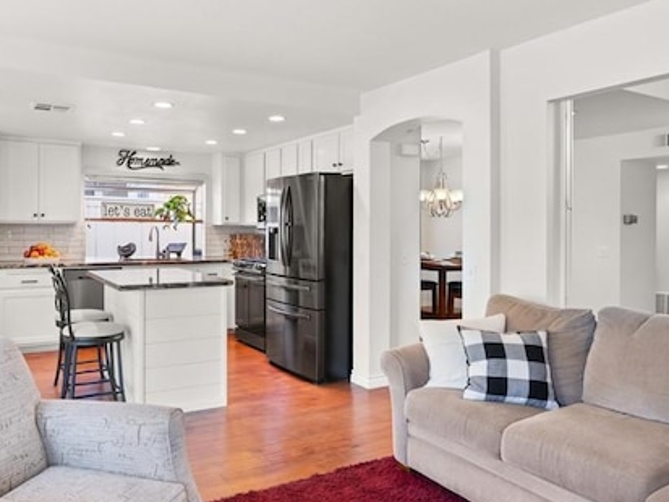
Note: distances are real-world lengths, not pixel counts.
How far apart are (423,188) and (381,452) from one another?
6.75 metres

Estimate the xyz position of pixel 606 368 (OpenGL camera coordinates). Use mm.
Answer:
(1251, -541, -2718)

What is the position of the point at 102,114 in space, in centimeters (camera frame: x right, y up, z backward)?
(-196, 116, -451)

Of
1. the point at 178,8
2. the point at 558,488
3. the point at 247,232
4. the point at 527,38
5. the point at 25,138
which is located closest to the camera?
the point at 558,488

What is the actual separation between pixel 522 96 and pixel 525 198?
63cm

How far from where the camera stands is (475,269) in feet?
12.2

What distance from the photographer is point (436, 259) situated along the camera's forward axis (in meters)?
8.66

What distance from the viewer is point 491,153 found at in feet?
11.8

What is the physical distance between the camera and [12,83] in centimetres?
349

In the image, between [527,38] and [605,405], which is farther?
[527,38]

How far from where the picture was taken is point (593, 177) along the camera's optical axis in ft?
21.9

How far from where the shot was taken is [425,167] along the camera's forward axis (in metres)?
9.74

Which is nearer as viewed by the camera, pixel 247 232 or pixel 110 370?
pixel 110 370

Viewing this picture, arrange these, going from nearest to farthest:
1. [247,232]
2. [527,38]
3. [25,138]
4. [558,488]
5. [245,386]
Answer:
1. [558,488]
2. [527,38]
3. [245,386]
4. [25,138]
5. [247,232]

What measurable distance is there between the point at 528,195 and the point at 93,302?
4.66m

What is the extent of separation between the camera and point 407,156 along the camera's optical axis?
189 inches

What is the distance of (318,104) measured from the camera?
4433 millimetres

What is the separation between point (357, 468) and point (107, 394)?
6.68 feet

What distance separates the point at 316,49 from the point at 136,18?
3.69 ft

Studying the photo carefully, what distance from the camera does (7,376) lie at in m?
1.94

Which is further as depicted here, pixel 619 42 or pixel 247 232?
pixel 247 232

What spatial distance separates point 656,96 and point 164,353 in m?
4.61

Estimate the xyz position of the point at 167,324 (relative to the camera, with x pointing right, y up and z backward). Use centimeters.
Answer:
(-118, -52, -384)
